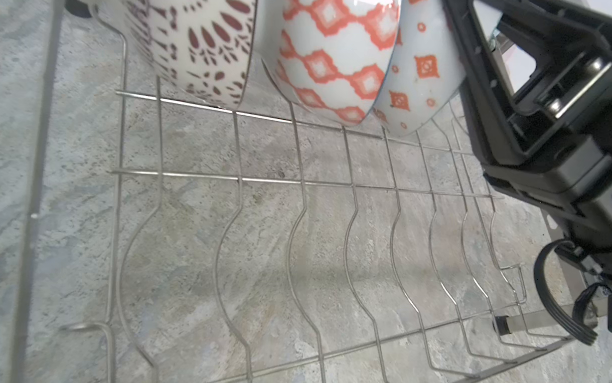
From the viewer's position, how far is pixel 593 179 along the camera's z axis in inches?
4.09

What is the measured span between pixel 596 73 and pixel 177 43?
16.2 cm

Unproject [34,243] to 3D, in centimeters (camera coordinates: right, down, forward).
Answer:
(-12.4, 2.3, 17.8)

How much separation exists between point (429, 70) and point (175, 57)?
0.107 metres

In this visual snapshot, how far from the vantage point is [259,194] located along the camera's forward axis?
233mm

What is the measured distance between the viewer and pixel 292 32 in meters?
0.138

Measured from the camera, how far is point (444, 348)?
0.801 ft

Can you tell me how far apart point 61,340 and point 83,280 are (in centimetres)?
2.6

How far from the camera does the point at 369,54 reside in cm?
13.8

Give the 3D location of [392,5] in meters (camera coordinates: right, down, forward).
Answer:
(0.035, -0.068, 0.131)

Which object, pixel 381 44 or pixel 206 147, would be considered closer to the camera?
pixel 381 44

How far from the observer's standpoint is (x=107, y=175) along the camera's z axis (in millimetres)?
203

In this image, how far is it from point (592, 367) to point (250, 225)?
393 millimetres

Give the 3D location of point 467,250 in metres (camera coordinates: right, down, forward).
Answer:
(0.154, 0.053, 0.296)

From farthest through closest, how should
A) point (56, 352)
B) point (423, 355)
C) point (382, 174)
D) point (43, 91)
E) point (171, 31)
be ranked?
point (382, 174)
point (423, 355)
point (43, 91)
point (56, 352)
point (171, 31)

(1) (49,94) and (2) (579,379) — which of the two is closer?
(1) (49,94)

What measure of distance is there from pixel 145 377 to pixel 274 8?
6.57 inches

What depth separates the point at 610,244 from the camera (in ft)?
0.434

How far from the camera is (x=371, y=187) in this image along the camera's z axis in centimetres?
27.5

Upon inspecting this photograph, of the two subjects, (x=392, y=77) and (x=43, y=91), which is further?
(x=43, y=91)

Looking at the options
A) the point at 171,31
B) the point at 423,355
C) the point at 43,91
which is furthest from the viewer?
the point at 423,355

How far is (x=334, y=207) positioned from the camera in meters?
0.253

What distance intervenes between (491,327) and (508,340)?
2.4 cm
